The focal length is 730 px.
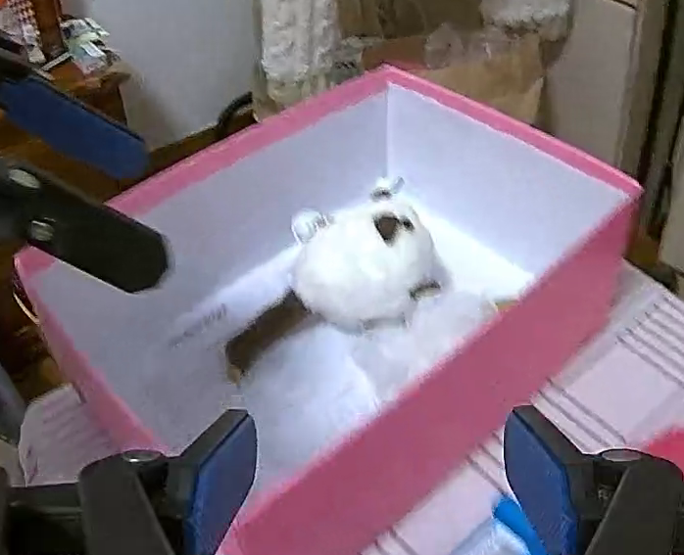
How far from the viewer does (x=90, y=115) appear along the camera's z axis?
230 mm

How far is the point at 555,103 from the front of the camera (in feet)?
4.47

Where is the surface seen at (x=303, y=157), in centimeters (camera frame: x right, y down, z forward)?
(-2.5, -7.7, 46.6)

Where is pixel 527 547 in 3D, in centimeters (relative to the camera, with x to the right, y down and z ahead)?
(8.5, 12.7, 31.6)

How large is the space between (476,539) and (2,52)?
0.30 metres

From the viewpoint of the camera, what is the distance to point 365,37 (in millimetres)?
1466

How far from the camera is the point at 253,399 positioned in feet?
1.35

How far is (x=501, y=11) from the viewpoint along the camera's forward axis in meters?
1.20

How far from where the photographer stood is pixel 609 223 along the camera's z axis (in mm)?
357

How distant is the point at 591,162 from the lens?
0.39 m

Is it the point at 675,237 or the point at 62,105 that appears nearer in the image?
the point at 62,105

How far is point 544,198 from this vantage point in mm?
427

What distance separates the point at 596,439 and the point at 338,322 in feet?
0.53

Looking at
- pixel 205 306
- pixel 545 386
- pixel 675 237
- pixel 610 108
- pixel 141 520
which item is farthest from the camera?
pixel 610 108

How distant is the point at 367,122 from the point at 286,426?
0.22m

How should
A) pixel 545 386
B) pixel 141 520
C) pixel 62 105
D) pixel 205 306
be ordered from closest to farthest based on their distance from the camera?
pixel 141 520, pixel 62 105, pixel 545 386, pixel 205 306

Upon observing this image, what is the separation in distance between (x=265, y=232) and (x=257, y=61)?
1.27 metres

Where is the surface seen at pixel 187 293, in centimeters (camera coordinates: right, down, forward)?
(-9.8, 1.0, 45.4)

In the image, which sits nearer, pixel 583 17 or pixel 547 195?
pixel 547 195

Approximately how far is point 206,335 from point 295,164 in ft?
0.40

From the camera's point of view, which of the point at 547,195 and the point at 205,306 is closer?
the point at 547,195

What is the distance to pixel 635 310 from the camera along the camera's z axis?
44.8 cm

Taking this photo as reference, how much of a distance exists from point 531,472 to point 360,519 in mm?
209
